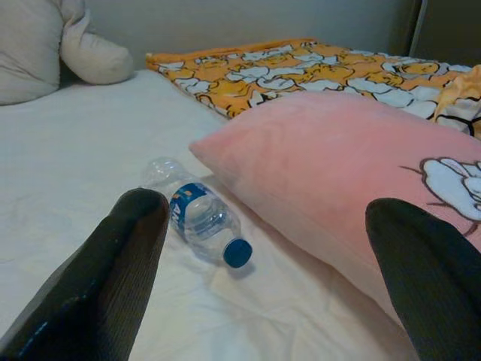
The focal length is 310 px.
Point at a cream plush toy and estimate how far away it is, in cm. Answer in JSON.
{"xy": [42, 31], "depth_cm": 84.9}
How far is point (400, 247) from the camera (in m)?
0.082
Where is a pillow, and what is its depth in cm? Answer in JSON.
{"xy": [306, 158], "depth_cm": 28.2}
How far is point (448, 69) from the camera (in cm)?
86.3
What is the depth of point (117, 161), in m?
0.535
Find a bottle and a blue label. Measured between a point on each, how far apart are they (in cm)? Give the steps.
Bottle: at (203, 219), depth ≈ 33.5 cm
Blue label: at (191, 191), depth ≈ 35.0 cm
Difference in the image plane ≈ 3.5 cm
Depth difference = 35.0 - 33.5 = 1.5 cm
Straight-line distance = sqrt(difference in the image plane^2 + depth difference^2) = sqrt(3.5^2 + 1.5^2) = 3.8 cm
